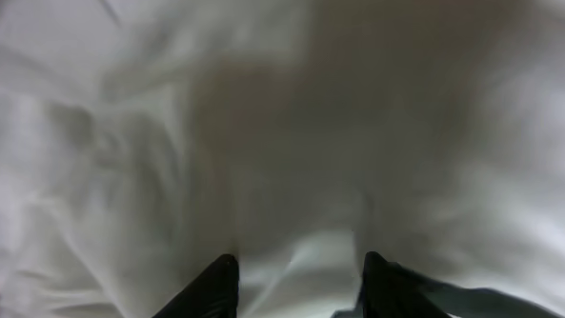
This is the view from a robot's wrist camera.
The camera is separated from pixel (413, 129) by 9.0 centimetres.
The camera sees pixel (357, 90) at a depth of 8.9 centimetres.
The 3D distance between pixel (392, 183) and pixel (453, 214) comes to 2.1 centimetres.
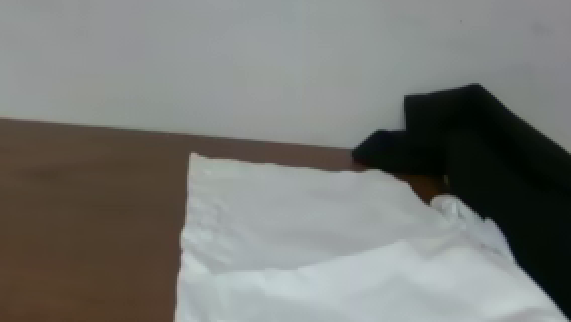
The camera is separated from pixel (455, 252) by 44.7 centimetres.
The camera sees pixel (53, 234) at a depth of 43.2 centimetres.
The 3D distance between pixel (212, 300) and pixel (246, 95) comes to 26.4 centimetres.
